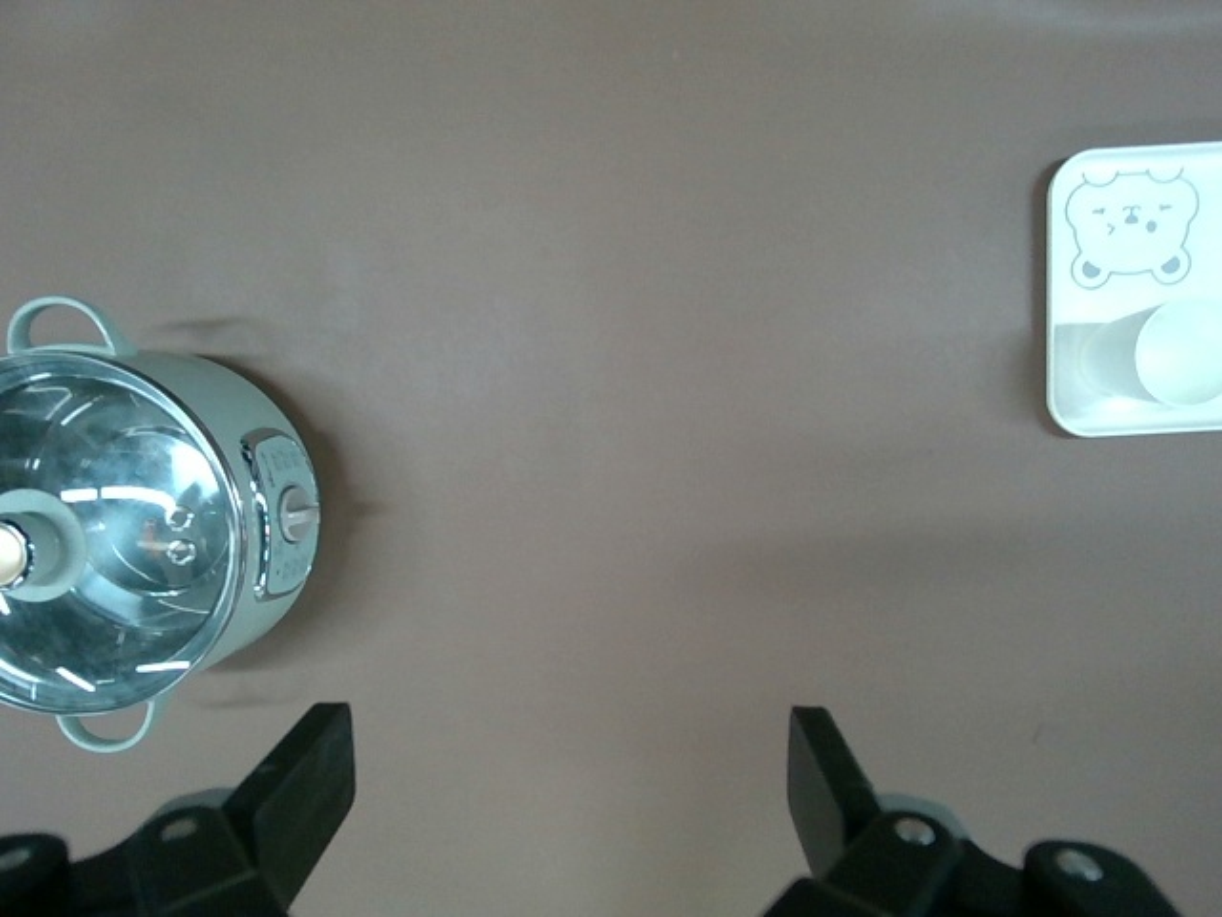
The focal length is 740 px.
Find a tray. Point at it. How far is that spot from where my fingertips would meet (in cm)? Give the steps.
Where the fingertips would meet: at (570, 746), depth ≈ 16.4 cm
Tray: at (1194, 268), depth ≈ 57.8 cm
Forward = object depth − fingertip depth = 57.8 − 16.4 = 41.4 cm
Right of the fingertips ≈ 46.5 cm
Down from the fingertips ≈ -21.9 cm
Total distance = √(forward² + right² + down²) = √(41.4² + 46.5² + (-21.9)²) = 66.0 cm
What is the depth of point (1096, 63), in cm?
56.7
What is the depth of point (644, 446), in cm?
60.2
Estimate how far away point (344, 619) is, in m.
0.621
